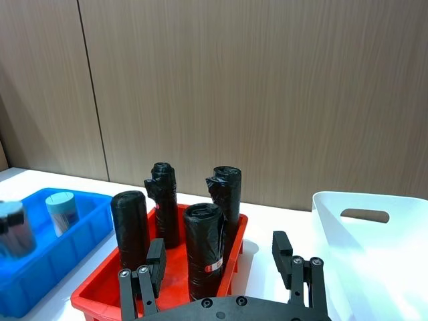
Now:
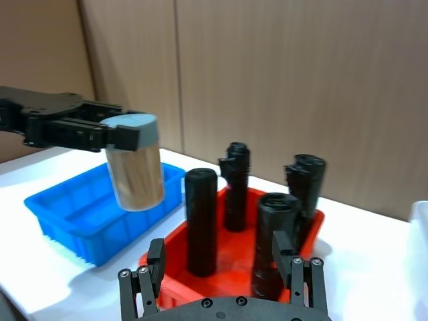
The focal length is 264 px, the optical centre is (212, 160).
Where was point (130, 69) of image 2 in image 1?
[38, 98]
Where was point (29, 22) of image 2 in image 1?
out of view
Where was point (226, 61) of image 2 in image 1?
[141, 86]
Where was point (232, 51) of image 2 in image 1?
[146, 76]
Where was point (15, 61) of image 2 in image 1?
out of view
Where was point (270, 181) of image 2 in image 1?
[198, 195]
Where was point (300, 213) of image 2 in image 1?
[223, 218]
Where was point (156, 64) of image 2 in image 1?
[69, 92]
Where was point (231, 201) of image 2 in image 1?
[162, 220]
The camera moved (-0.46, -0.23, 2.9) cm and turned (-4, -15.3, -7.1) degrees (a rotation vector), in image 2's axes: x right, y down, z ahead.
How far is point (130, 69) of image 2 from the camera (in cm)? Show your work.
Same point in image 1: (38, 98)
Lens distortion: small
With the camera's turn undone = (38, 98) rotated by (4, 15.3, 7.1) degrees = (132, 72)
Shift in y = 72 − 69 = 3 px, too small to triangulate
Depth by eye ≈ 78.3 cm
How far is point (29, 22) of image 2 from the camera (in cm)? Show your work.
Same point in image 1: out of view, so can't triangulate
Depth by eye ≈ 70.5 cm
